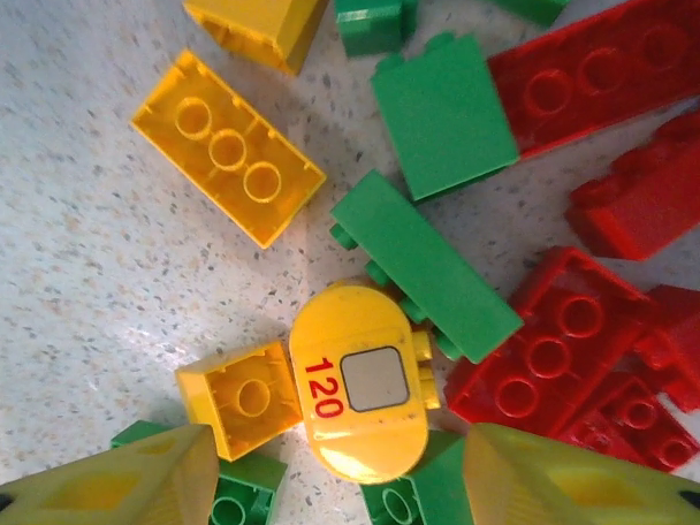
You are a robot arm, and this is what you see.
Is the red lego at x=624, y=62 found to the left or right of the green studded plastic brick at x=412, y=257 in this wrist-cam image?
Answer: right
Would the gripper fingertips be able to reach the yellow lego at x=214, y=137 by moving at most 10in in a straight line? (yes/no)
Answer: yes
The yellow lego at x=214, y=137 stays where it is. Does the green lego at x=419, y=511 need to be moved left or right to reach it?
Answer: left
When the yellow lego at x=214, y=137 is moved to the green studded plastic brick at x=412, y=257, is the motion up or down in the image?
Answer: down
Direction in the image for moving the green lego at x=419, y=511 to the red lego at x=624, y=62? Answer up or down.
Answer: up
